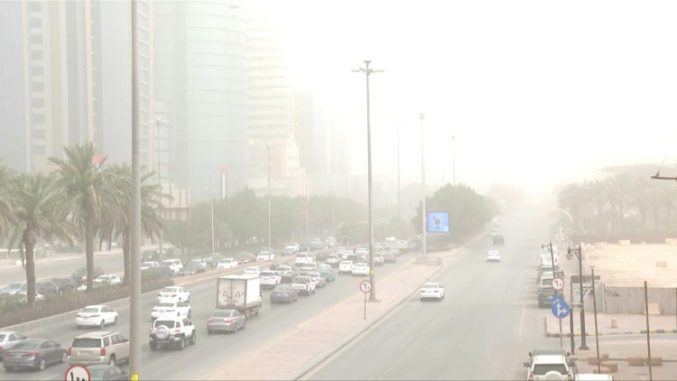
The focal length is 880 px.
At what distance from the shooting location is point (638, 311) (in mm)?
49344

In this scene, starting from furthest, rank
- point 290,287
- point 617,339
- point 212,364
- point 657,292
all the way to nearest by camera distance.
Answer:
point 290,287 > point 657,292 > point 617,339 > point 212,364

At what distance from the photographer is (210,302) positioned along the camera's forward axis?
59.0 m

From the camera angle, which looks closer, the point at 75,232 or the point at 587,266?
the point at 75,232

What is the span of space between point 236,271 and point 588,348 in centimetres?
4741

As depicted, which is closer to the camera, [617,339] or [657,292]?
[617,339]

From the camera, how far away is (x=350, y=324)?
148 feet

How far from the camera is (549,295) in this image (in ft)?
175

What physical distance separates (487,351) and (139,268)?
20024mm

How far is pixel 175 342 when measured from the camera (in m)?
37.5

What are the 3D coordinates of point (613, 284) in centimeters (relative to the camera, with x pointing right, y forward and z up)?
(1853, 5947, -636)

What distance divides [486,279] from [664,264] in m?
16.9

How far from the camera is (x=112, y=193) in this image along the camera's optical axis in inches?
2160

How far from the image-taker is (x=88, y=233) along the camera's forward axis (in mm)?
54375

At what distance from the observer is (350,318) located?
1884 inches

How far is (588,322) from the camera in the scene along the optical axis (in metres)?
45.6

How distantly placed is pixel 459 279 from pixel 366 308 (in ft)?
83.1

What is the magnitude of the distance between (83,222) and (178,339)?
20597 mm

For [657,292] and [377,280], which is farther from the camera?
[377,280]

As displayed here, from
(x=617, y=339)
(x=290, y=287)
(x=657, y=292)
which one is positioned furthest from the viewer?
(x=290, y=287)

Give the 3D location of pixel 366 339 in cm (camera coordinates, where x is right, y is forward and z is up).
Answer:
(130, 4019, -680)

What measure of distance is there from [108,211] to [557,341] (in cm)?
2969

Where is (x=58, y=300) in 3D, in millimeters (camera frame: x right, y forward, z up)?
(-16022, 50438, -6269)
